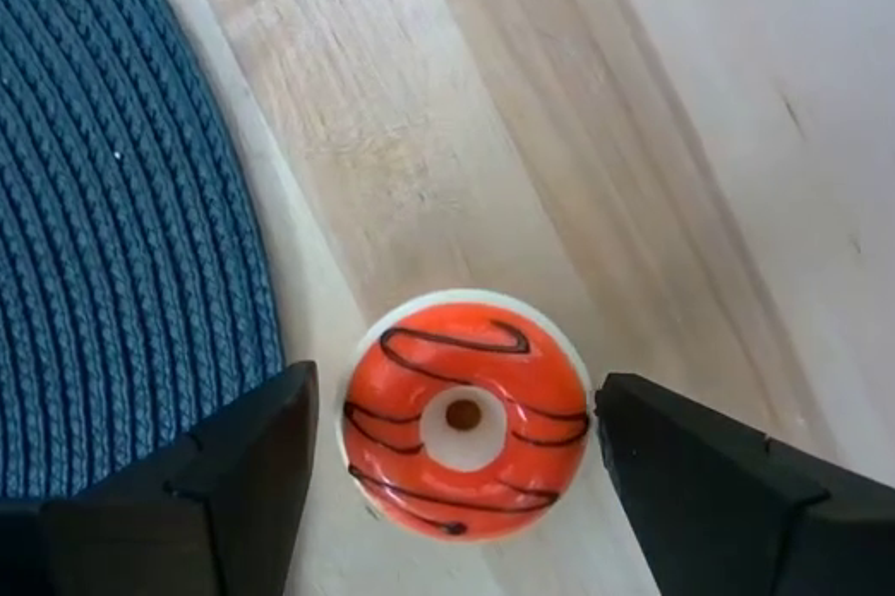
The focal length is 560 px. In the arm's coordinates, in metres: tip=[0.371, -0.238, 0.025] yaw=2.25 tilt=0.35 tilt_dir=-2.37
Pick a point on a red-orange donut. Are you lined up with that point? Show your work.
Red-orange donut: pixel (467, 346)
Where the gripper would land: (464, 390)
Error right in the image ≈ 0.000 m
Error up in the image ≈ 0.009 m
Image right, in the arm's axes = (cos(yaw), sin(yaw)) = (cos(2.25), sin(2.25)) = (-0.628, 0.778)
Image up, in the arm's axes = (-sin(yaw), cos(yaw)) = (-0.778, -0.628)
Move = error right × image right + error up × image up = 0.000 × (-0.628, 0.778) + 0.009 × (-0.778, -0.628) = (-0.007, -0.006) m
New position = tip + move = (0.371, -0.238) + (-0.007, -0.006) = (0.364, -0.244) m
Distance to move = √((-0.007)² + (-0.006)²) = 0.009 m
Lined up (within 0.02 m)? 0.009 < 0.02, so yes
